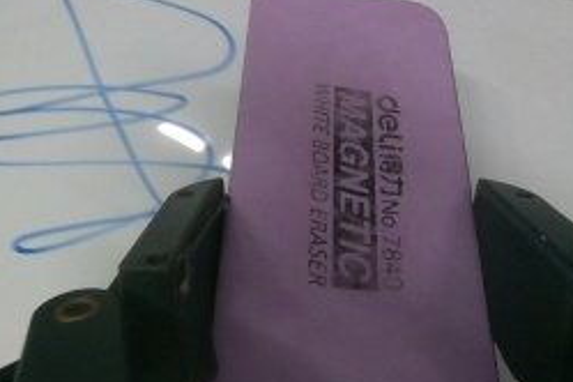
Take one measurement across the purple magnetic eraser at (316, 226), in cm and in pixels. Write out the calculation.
Actual span ≈ 4.8 cm
Edges: (226, 226), (472, 226)
Apparent span = 472 - 226 = 246 px
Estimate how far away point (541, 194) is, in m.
0.138
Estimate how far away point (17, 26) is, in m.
0.179
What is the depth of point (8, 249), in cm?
13.9
